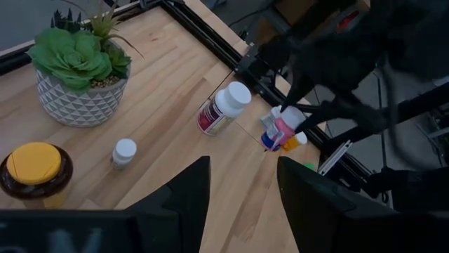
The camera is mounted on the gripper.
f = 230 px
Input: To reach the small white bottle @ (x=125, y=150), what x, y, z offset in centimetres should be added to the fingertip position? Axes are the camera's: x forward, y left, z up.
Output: (27.3, 18.0, -1.7)
